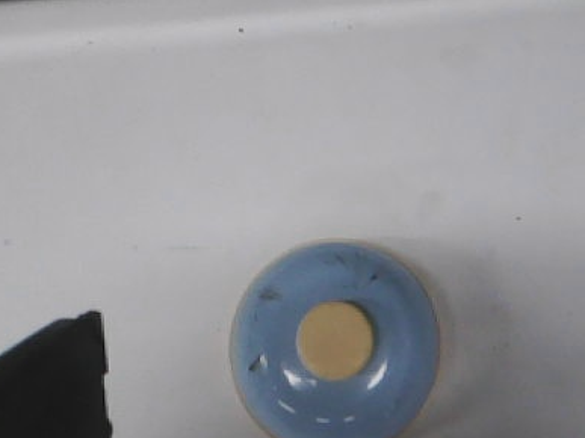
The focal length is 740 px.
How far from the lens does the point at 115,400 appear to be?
23.4cm

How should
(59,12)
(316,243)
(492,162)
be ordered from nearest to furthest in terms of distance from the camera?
(316,243) < (492,162) < (59,12)

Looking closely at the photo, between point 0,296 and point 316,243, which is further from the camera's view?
point 0,296

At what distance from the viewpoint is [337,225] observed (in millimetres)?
240

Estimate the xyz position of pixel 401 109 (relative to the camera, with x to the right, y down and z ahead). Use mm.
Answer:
(37, -37, 246)

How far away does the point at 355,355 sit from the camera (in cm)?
19.2

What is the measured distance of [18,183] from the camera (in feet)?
0.817

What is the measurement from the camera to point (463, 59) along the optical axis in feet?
0.814

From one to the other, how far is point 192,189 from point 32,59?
0.071 m

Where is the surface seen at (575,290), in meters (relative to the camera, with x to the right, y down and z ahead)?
(0.090, 0.023, 0.230)

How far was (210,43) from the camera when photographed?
0.837ft

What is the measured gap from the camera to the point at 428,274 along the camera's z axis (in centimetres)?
23.5

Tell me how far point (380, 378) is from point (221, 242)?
0.073 metres

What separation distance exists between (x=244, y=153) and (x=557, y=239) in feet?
0.348

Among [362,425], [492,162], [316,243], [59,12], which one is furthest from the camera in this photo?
[59,12]

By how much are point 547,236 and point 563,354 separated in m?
0.037

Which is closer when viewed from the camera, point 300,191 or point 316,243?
point 316,243

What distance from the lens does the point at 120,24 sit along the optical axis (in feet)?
0.847

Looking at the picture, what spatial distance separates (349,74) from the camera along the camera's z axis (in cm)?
25.0

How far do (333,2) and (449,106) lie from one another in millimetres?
55

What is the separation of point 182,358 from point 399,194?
8.6 centimetres

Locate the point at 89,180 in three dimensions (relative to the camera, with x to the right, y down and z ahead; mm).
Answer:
(-65, -13, 248)

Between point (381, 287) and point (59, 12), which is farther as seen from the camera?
point (59, 12)
